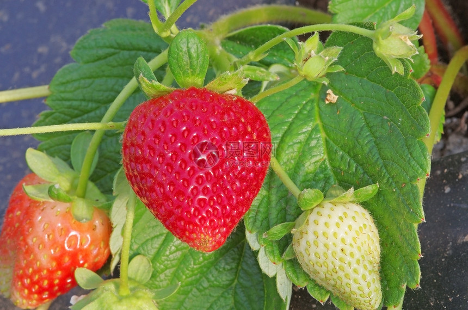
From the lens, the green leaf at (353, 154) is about 0.20 m away.
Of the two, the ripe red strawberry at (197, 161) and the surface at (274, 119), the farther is the surface at (274, 119).
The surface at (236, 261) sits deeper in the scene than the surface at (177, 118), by 0.05 m.
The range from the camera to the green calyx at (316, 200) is 0.19 m.
